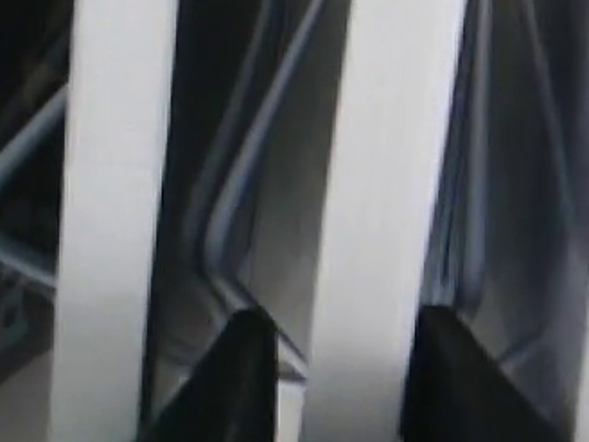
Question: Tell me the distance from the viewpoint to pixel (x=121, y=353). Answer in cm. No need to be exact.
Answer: 10 cm

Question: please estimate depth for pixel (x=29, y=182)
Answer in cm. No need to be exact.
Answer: 14 cm

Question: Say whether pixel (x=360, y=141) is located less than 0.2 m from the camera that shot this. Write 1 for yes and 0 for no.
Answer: 1

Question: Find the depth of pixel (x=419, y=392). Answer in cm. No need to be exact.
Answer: 11 cm

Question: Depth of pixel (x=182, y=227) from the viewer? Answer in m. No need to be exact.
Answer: 0.11 m

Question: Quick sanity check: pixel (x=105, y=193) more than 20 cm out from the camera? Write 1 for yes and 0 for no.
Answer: 0

